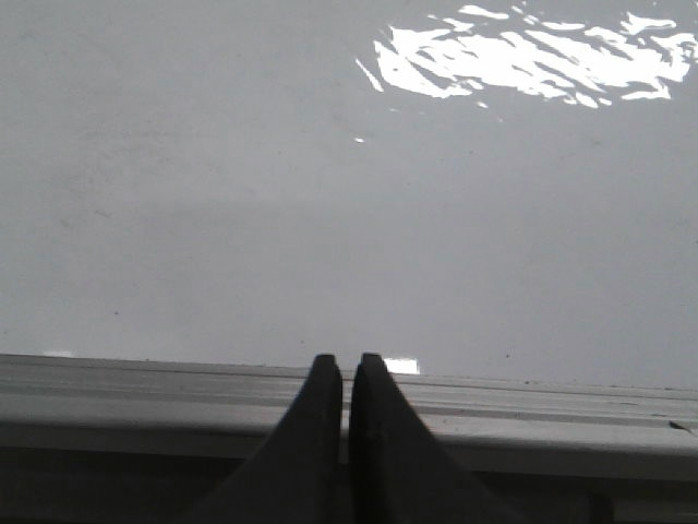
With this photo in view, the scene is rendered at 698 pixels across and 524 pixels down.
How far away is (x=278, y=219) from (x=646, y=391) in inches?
4.99

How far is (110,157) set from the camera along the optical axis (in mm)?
181

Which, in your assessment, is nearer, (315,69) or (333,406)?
(333,406)

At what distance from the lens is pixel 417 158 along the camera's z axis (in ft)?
0.588

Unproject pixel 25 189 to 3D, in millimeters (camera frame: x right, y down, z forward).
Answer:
(-107, -17, 180)

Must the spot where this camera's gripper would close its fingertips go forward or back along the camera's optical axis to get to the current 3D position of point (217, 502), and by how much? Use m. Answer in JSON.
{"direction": "back", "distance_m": 0.053}

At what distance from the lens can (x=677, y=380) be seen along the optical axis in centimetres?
16.7

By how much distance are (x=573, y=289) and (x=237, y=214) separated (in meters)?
0.111

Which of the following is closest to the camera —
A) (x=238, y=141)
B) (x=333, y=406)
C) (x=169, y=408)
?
(x=333, y=406)

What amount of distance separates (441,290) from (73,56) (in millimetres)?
148

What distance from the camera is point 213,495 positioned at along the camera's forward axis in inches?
2.58

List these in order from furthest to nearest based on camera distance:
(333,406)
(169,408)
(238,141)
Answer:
1. (238,141)
2. (169,408)
3. (333,406)

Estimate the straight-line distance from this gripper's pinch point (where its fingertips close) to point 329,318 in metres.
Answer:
0.056

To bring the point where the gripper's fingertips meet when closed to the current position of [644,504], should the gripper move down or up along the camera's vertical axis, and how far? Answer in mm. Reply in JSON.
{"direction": "down", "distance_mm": 45}

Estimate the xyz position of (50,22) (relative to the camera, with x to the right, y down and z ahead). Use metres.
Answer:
(-0.104, -0.075, 0.188)

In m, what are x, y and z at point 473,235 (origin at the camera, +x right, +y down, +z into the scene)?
(0.040, -0.002, 0.175)

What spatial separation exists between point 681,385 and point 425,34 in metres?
0.139

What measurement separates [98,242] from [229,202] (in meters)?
0.044

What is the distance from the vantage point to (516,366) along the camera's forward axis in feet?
0.553

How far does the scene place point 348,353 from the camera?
17.0 centimetres

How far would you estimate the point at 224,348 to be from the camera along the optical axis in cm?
17.0

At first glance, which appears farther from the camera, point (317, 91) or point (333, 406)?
point (317, 91)

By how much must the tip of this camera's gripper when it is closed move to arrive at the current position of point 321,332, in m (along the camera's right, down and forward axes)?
(-0.009, -0.004, 0.055)

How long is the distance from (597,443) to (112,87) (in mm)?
191

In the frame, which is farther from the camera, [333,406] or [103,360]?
[103,360]

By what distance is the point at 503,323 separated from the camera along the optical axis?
17.0cm

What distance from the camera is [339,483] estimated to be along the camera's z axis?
0.304ft
